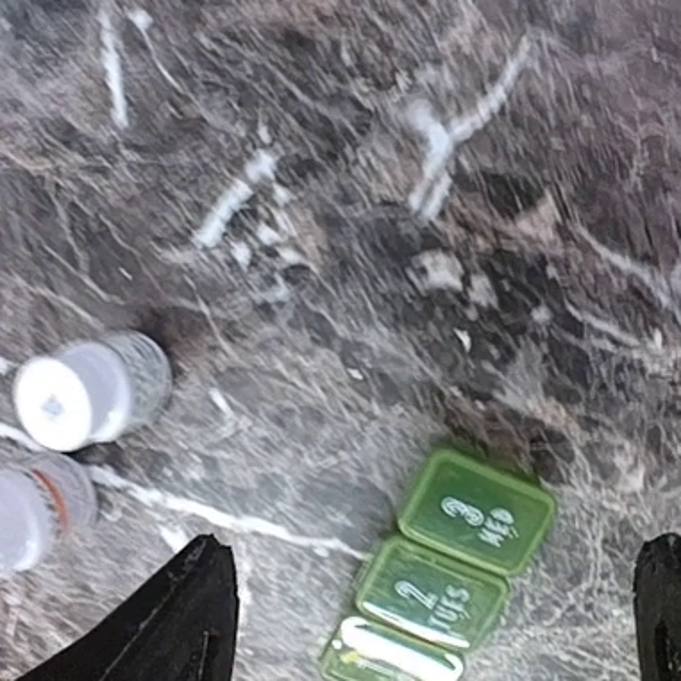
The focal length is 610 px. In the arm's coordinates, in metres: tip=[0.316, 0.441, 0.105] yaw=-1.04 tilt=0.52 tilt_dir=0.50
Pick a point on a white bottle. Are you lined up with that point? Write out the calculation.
White bottle: pixel (79, 395)
Spot straight below the gripper: (432, 470)
Gap right in the image ≈ -0.092 m
Gap up in the image ≈ 0.021 m
Image right, in the arm's axes = (cos(yaw), sin(yaw)) = (cos(-1.04), sin(-1.04)) = (0.506, -0.862)
Image up, in the arm's axes = (-sin(yaw), cos(yaw)) = (0.862, 0.506)
Move = gap right * image right + gap up * image up = -0.092 * (0.506, -0.862) + 0.021 * (0.862, 0.506) = (-0.028, 0.090) m
Target = tip + move = (0.316, 0.441) + (-0.028, 0.090) = (0.288, 0.531) m
Distance to move = sqrt((-0.028)^2 + 0.090^2) = 0.094 m
Lined up (within 0.02 m)? 0.094 >= 0.02, so no
